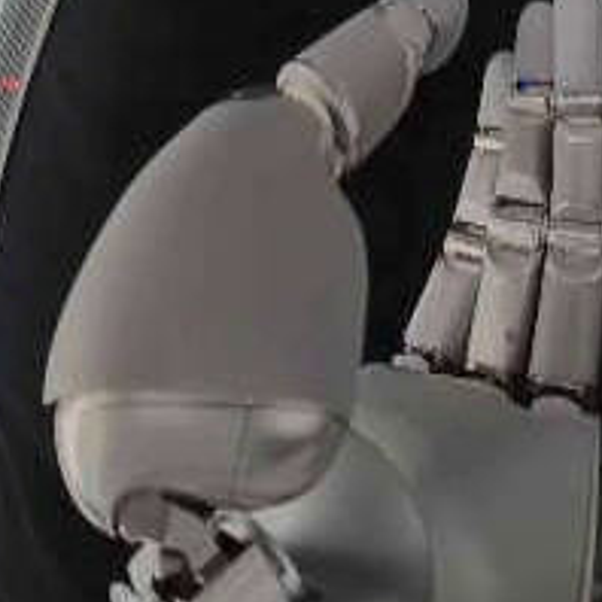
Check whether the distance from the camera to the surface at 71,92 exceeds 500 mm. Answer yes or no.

yes

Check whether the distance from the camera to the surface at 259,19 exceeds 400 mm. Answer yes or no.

yes

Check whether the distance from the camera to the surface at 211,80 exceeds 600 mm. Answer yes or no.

yes

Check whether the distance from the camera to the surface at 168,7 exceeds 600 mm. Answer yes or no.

yes

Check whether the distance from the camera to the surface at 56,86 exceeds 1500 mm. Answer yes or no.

no

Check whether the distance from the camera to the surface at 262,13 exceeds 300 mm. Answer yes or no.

yes

